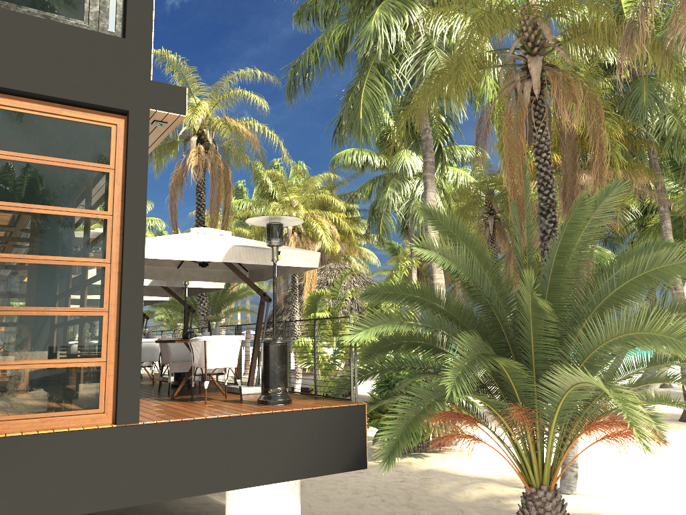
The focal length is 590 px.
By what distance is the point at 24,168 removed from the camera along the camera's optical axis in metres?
5.25

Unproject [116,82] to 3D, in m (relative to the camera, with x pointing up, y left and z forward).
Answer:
(1.57, 2.17, 5.71)

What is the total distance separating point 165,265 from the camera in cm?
917

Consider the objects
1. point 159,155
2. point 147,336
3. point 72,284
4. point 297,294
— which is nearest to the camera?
point 72,284

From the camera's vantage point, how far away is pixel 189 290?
12427 millimetres

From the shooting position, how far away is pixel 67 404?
5176 mm

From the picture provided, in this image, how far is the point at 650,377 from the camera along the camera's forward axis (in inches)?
292

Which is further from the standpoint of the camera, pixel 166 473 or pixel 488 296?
pixel 488 296

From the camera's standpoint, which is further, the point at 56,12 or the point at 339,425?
the point at 339,425

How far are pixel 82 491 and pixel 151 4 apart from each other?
4.64 metres

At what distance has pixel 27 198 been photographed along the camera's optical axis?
5.23 m

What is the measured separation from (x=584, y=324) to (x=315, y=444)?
3.29 meters

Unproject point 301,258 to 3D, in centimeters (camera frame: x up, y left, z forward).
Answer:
(-16, 55, 778)

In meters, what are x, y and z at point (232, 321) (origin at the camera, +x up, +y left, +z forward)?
(-3.19, 4.67, 25.17)

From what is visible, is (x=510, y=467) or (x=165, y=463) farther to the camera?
(x=510, y=467)

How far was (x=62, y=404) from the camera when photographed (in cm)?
515

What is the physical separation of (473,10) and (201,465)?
895 cm

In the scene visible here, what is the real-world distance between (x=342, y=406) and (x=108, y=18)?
15.3 ft

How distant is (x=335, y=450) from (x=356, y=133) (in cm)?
1020

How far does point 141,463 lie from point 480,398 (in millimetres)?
3590

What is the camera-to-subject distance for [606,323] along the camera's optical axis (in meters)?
7.06

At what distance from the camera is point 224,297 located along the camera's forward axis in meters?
22.4

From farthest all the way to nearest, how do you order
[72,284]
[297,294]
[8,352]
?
[297,294]
[72,284]
[8,352]
